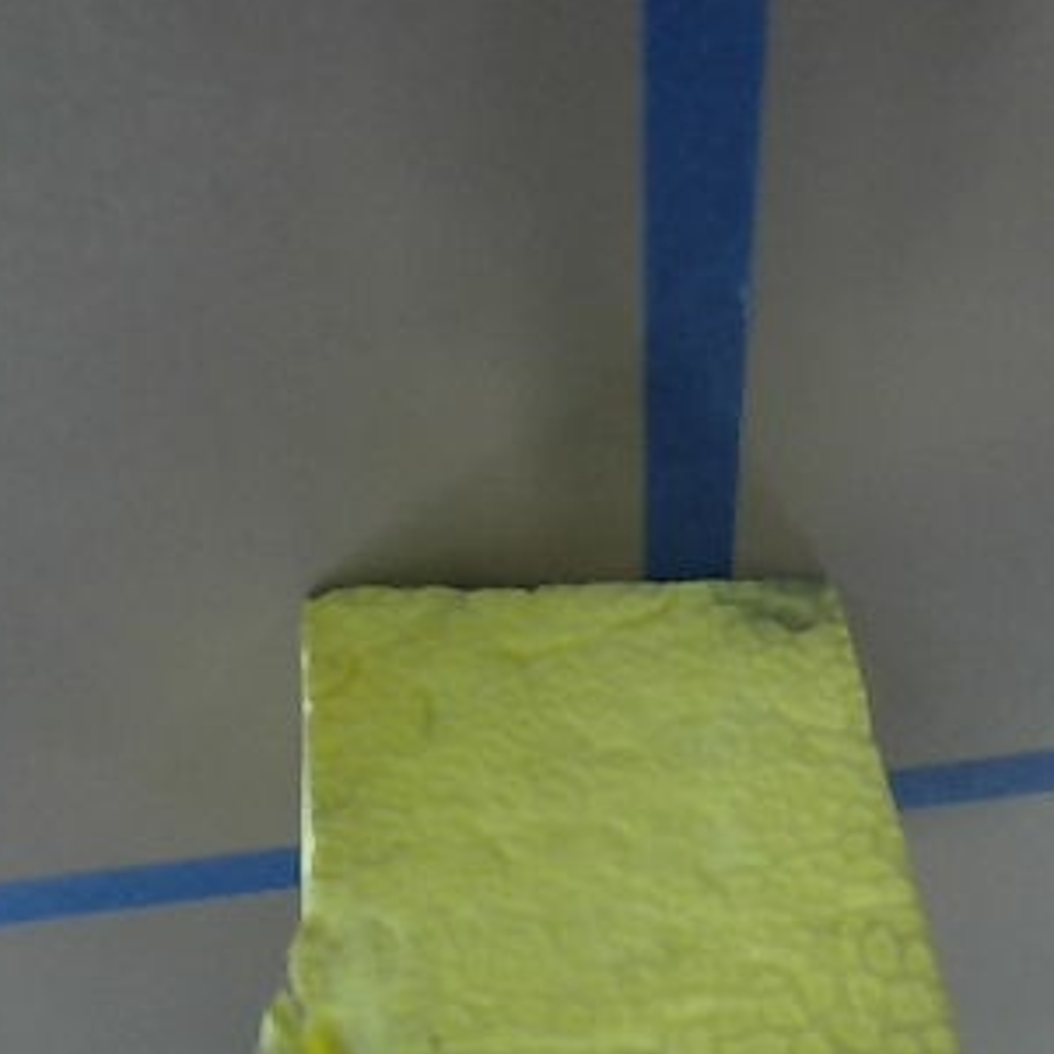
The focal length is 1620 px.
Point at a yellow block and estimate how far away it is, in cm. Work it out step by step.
Position in the image: (611, 1052)
Endpoints: (292, 966), (930, 953)
Span in pixels = √((930 - 292)² + (966 - 953)²) = 638 px
True span ≈ 5.8 cm
Distance = focal length × true span / span in pixels = 1620 × 5.8 / 638 = 14.7 cm
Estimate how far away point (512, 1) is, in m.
0.126
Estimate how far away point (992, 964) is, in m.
0.266
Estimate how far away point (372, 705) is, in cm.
16.2
